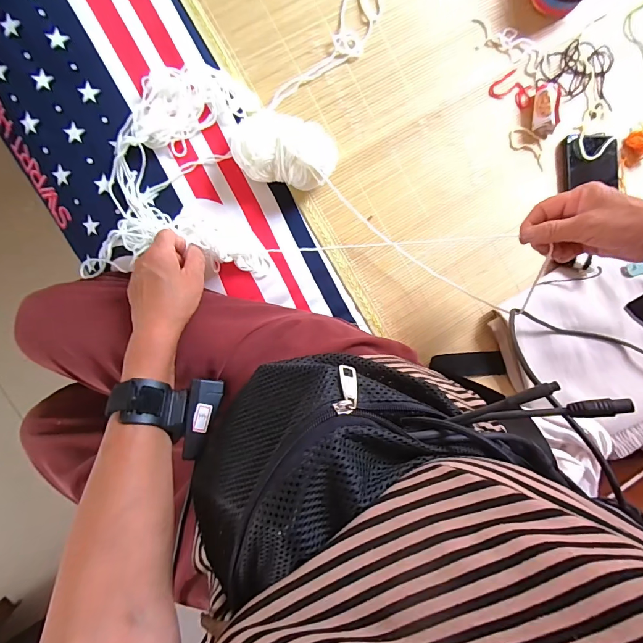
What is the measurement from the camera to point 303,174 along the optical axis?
408mm

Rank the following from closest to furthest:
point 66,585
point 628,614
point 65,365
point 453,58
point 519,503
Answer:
point 628,614 → point 519,503 → point 66,585 → point 65,365 → point 453,58

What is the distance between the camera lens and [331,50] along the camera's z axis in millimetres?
454

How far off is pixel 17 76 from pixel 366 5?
16.44 inches

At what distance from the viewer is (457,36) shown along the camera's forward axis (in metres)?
0.481

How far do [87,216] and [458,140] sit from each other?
0.472 meters

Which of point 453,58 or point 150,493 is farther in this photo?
point 453,58

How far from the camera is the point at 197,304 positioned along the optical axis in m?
0.364

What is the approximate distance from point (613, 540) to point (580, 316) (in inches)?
16.13

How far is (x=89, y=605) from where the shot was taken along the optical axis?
219 mm

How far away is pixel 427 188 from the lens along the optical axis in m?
0.479

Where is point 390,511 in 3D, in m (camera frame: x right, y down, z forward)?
(0.037, 0.102, 0.194)

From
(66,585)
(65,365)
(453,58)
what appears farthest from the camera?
(453,58)

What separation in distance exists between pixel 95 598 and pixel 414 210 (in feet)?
1.583

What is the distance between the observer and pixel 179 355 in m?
0.355

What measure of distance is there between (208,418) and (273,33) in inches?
18.02

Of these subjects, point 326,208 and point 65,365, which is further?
point 326,208

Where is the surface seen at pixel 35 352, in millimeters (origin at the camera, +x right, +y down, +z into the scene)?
(-312, 33, 395)

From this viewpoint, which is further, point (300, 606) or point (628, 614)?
point (300, 606)

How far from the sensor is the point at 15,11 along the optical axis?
1.298 feet

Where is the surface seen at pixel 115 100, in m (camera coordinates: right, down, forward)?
(-0.234, -0.250, 0.411)

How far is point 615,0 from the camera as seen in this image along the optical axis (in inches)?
19.59

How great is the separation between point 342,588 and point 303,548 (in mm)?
27
